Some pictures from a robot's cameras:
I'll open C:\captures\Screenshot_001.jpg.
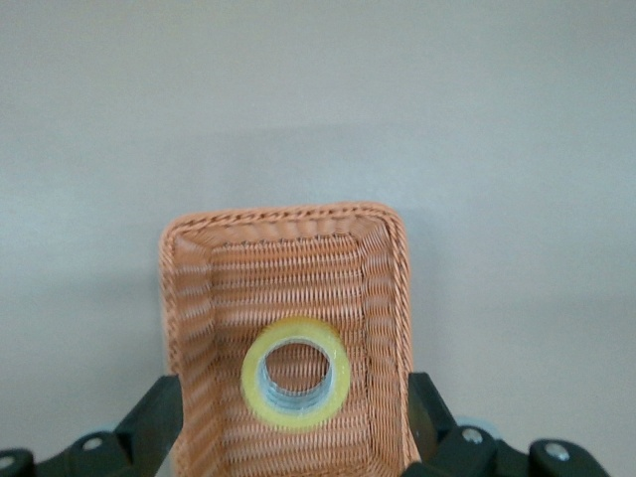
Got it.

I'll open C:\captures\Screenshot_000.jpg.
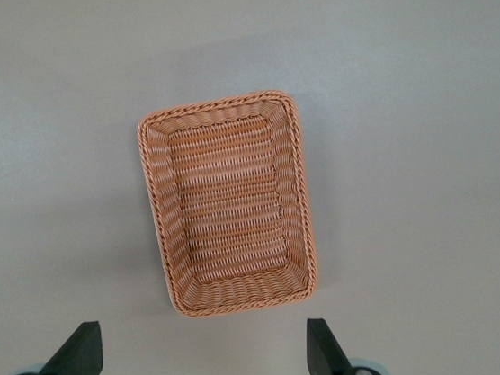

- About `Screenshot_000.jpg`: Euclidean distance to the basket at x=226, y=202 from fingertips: 0.444 m
